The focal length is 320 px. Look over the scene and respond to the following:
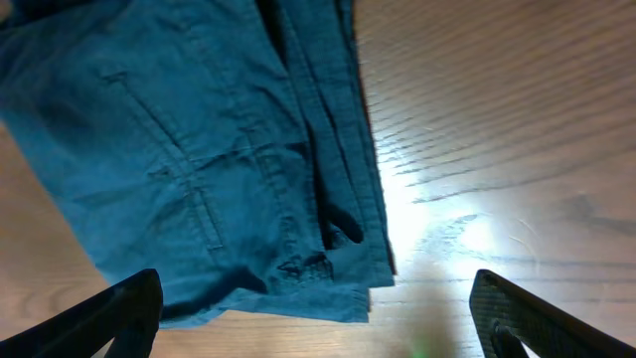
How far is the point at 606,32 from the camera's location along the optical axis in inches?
5.77

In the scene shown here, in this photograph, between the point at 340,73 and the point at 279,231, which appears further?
the point at 279,231

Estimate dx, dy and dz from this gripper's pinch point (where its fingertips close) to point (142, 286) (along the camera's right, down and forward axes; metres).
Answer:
(-0.046, -0.006, -0.009)

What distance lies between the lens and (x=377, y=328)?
11.07 inches

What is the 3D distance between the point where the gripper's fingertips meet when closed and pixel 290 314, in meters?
0.230

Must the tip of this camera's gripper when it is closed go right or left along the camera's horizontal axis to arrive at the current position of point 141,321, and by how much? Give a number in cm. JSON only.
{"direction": "left", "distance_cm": 4.6}

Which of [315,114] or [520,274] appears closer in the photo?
[315,114]

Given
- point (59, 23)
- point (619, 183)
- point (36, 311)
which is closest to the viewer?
point (619, 183)

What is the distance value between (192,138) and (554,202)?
22.6 cm

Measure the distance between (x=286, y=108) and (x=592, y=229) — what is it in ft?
0.640

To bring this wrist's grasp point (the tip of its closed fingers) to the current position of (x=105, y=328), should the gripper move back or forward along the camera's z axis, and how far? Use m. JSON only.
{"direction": "back", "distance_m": 0.024}

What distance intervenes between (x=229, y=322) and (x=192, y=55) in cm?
28.0

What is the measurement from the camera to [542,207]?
192 millimetres

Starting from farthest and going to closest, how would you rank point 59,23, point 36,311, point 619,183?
point 36,311, point 59,23, point 619,183

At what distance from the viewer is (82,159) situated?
0.730ft

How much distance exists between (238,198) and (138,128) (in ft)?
0.255

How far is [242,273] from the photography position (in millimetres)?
241

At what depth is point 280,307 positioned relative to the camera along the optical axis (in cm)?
29.7

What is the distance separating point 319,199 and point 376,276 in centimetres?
7.9

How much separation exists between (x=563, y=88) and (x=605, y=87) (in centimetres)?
1.7

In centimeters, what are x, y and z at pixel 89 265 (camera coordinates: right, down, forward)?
(-26.4, 10.2, 37.4)

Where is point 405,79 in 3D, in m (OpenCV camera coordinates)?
(0.051, -0.055, 0.180)

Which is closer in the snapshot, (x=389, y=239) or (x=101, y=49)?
(x=101, y=49)

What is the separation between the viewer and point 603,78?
0.506ft

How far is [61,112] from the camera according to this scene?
0.206 metres

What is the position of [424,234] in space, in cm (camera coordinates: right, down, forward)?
(7.6, 3.9, 22.3)

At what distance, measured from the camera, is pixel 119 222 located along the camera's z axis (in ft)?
0.826
